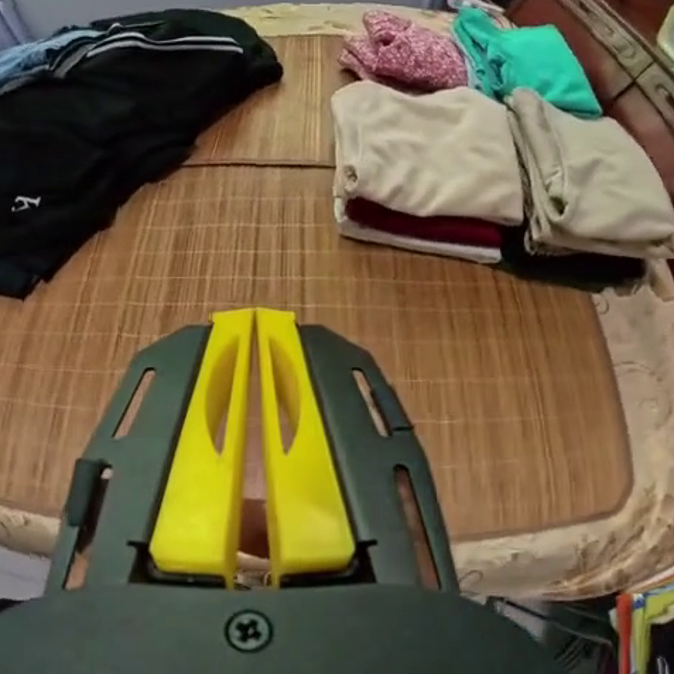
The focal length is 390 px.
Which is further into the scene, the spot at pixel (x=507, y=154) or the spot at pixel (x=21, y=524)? the spot at pixel (x=507, y=154)
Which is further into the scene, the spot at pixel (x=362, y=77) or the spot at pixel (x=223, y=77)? the spot at pixel (x=362, y=77)
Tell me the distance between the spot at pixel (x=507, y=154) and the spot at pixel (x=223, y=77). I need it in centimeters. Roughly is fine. about 83 centimeters
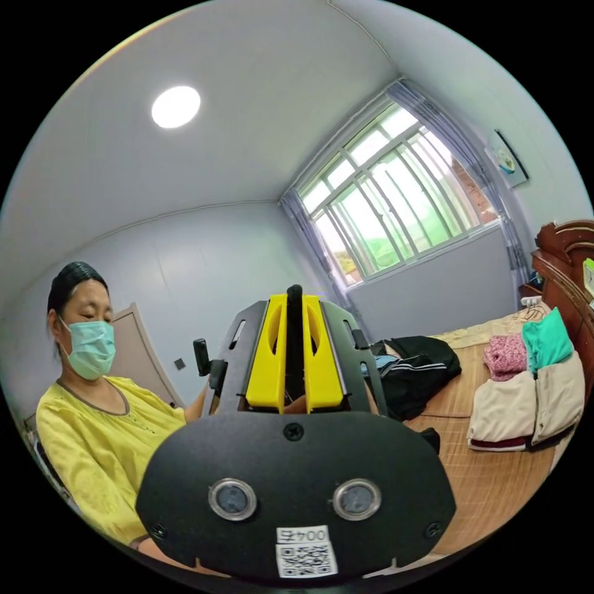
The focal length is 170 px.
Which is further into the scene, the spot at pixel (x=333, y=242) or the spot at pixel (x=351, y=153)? the spot at pixel (x=333, y=242)
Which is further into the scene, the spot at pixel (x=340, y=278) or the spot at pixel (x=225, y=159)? the spot at pixel (x=340, y=278)
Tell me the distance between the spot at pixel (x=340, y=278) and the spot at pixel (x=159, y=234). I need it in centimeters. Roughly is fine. about 375 centimeters
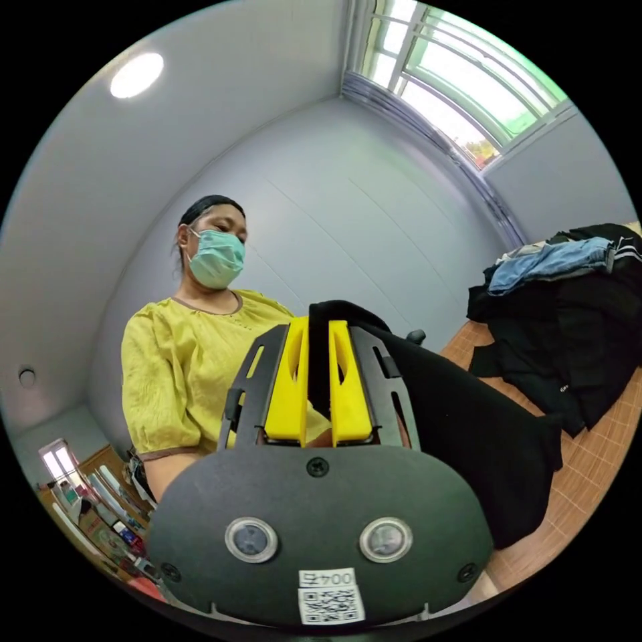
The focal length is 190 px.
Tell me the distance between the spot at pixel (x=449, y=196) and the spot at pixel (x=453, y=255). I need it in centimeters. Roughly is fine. about 101 centimeters
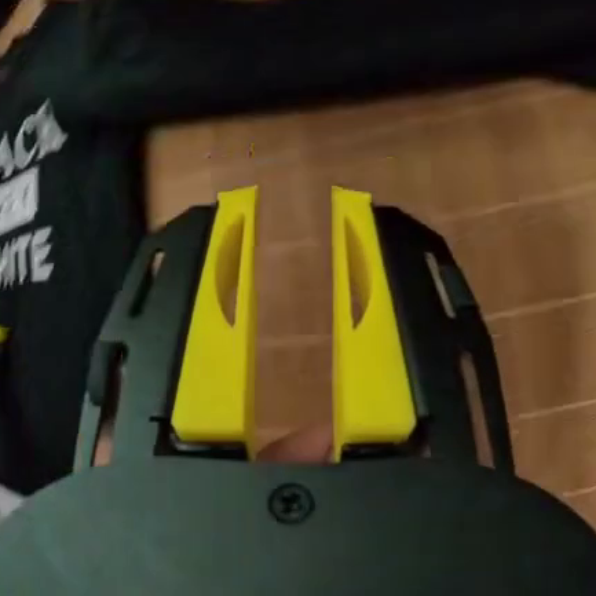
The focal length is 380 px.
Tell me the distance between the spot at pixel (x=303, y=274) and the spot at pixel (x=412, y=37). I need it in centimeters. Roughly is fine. about 21 centimeters
